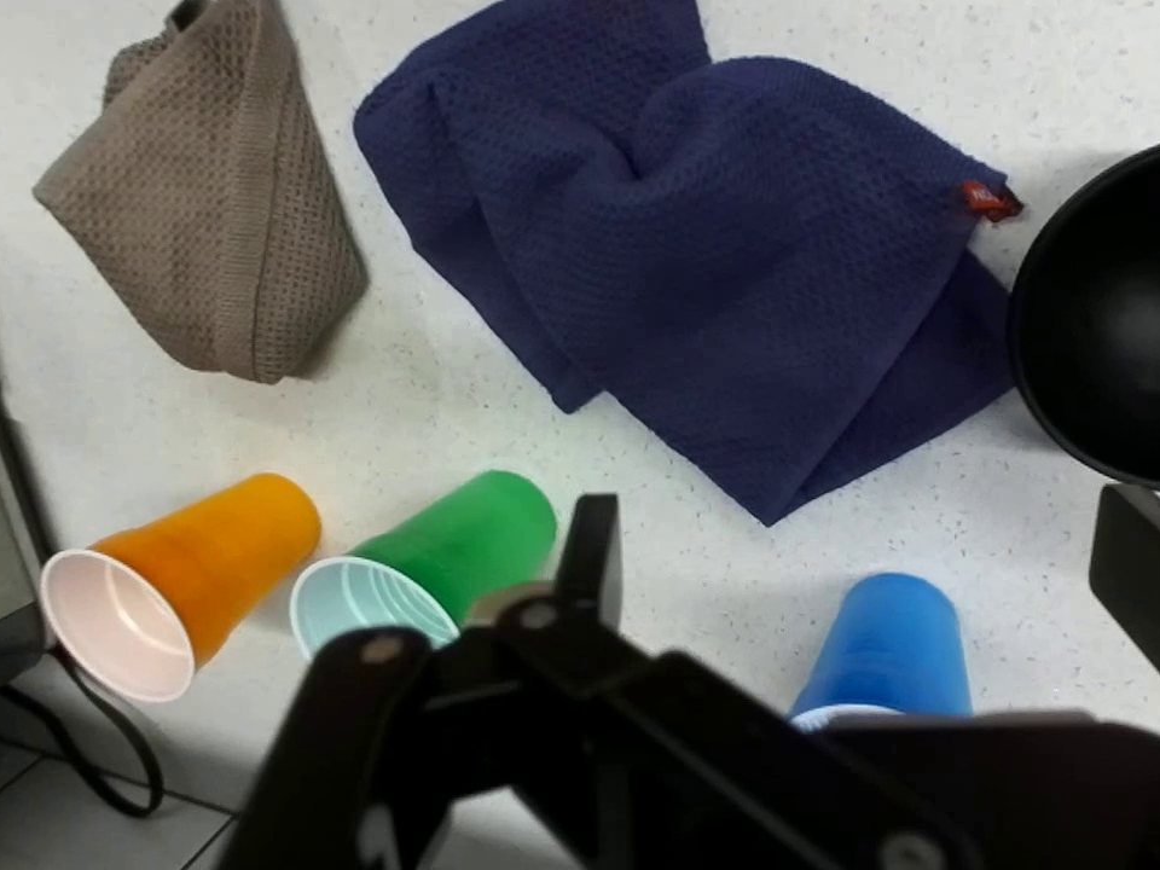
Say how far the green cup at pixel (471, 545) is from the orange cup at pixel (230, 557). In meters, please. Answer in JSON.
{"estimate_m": 0.144}

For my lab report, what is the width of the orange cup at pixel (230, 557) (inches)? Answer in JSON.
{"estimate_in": 3.0}

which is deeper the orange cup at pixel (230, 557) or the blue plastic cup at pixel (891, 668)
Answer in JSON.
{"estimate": "orange cup"}

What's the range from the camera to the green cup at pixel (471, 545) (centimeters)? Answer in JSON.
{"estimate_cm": 41.9}

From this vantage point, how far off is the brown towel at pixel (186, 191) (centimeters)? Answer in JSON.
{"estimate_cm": 41.4}

